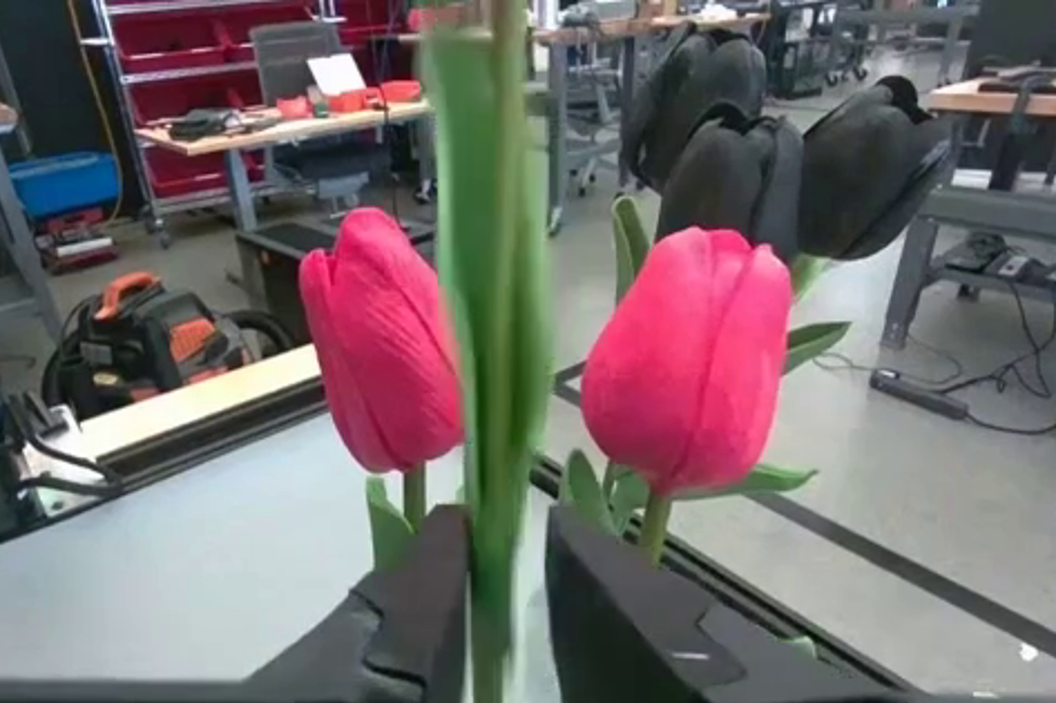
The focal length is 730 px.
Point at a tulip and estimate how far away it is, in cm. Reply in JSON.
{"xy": [876, 146], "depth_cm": 18.1}
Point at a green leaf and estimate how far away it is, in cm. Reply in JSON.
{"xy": [811, 342], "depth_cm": 21.8}
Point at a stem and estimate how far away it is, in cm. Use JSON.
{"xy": [657, 503], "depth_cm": 13.7}
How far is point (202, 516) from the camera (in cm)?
55.8
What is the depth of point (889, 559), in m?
1.664
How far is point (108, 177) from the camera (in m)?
3.846
